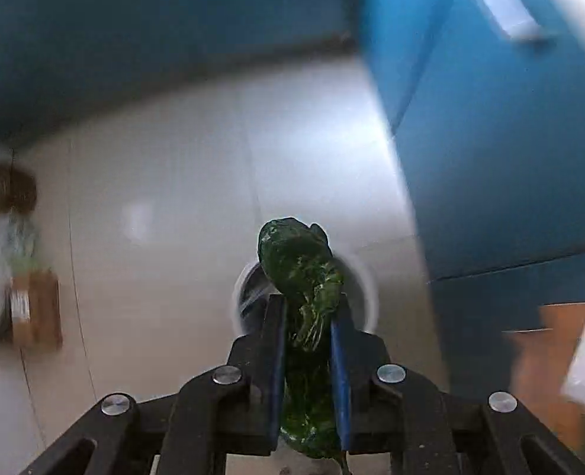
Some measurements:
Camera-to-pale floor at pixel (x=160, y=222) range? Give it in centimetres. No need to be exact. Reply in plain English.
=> Looking through the camera, the pale floor at pixel (x=160, y=222) is about 92 centimetres away.
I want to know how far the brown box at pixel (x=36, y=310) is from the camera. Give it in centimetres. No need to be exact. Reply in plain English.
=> As far as I can tell, the brown box at pixel (x=36, y=310) is 77 centimetres from the camera.
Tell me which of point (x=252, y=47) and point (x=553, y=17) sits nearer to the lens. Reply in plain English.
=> From the camera's viewpoint, the closer of point (x=252, y=47) and point (x=553, y=17) is point (x=553, y=17).
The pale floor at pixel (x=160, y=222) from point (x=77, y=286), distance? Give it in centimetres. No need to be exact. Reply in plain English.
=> The 3D distance between the pale floor at pixel (x=160, y=222) and point (x=77, y=286) comes to 33 centimetres.
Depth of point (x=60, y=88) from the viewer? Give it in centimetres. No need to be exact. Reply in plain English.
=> Along the camera's viewing axis, point (x=60, y=88) is 77 centimetres out.
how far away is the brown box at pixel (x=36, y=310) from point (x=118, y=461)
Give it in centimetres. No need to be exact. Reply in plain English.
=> The 3D distance between point (x=118, y=461) and the brown box at pixel (x=36, y=310) comes to 98 centimetres.
